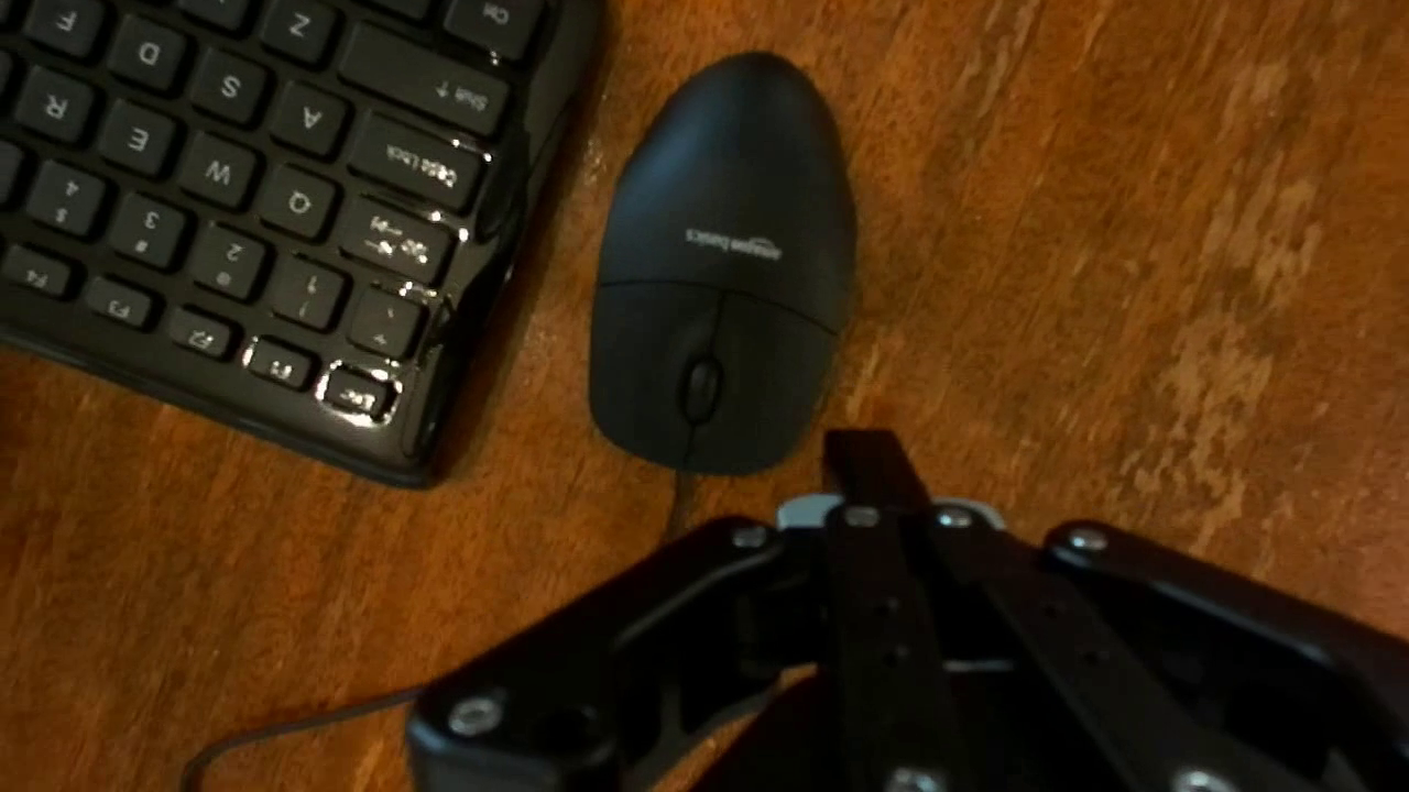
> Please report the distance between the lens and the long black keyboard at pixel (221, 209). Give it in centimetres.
Approximately 18.8 cm.
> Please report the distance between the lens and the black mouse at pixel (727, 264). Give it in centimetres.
Approximately 18.1 cm.
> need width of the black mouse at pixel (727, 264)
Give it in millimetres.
Approximately 61 mm.
